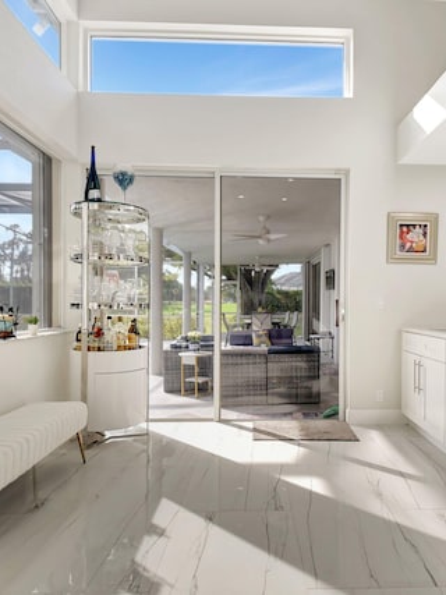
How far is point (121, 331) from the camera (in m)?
3.594
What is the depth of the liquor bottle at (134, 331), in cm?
368.6
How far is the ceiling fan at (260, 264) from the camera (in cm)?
441.2
